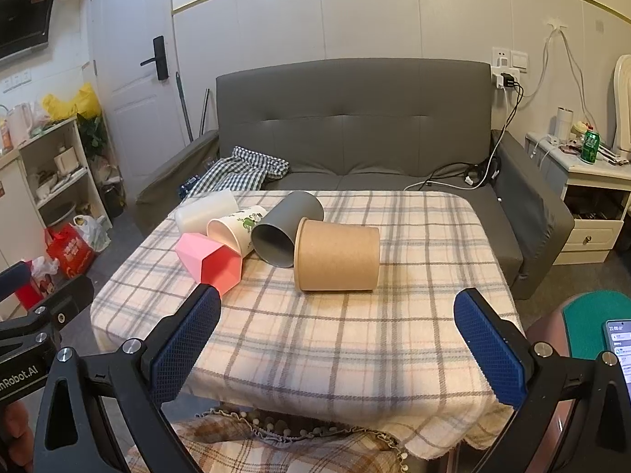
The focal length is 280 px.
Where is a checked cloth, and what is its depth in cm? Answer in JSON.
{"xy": [383, 359], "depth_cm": 23.8}
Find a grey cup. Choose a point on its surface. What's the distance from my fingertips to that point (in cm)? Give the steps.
Where the fingertips would meet: at (341, 283), depth ≈ 12.9 cm
Grey cup: at (274, 236), depth ≈ 39.9 cm
Forward = object depth − fingertip depth = 39.9 − 12.9 = 27.0 cm
Right of the fingertips ≈ -9.5 cm
Down from the fingertips ≈ 0.8 cm
Total distance = √(forward² + right² + down²) = √(27.0² + (-9.5)² + 0.8²) = 28.6 cm
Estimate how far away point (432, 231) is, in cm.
41.1
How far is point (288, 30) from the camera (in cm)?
100.5
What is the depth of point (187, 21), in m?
1.026
